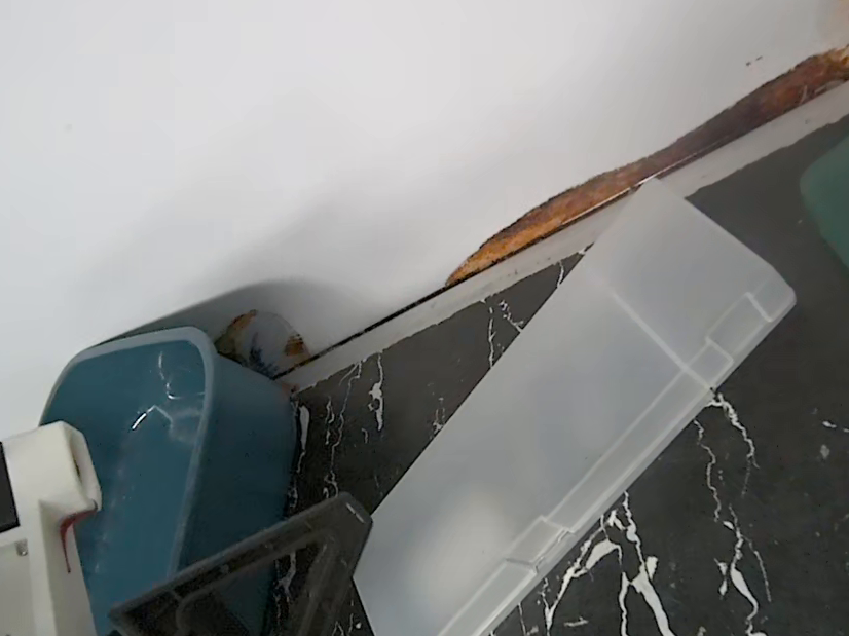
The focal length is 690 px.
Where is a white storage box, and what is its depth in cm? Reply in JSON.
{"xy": [630, 346], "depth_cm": 25.6}
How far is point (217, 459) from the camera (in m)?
0.35
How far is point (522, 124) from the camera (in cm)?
30.7
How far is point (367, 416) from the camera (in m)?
0.39
